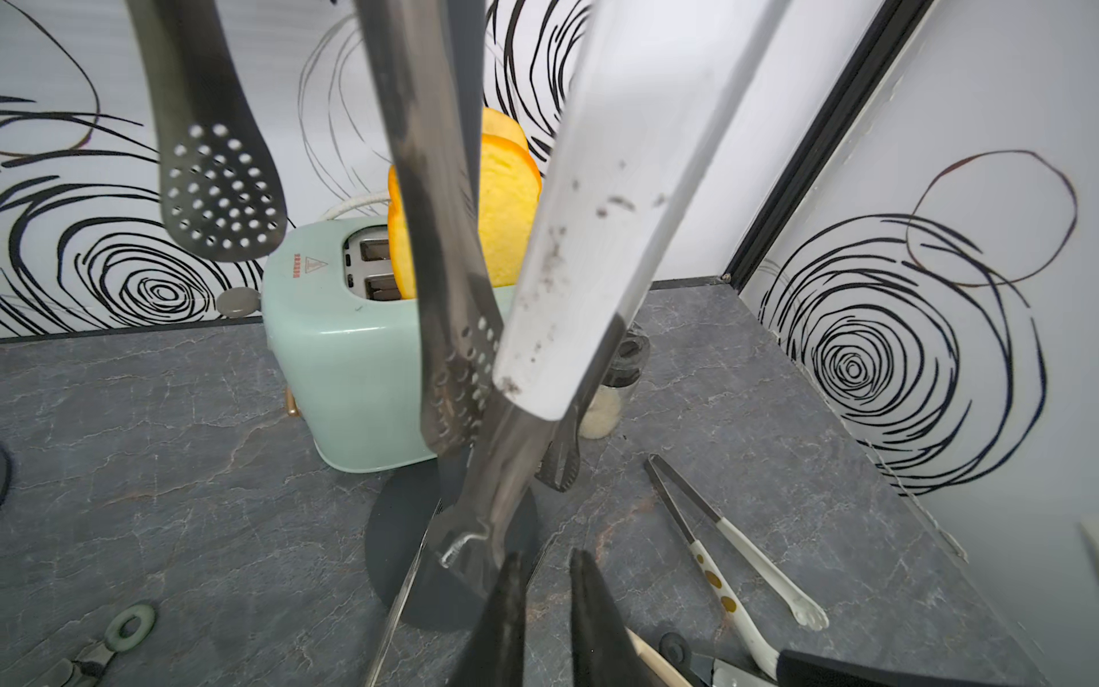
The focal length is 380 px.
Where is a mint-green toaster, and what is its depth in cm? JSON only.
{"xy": [341, 335], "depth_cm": 23.1}
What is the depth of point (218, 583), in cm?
27.6
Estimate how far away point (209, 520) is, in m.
0.299
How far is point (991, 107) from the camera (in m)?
0.360
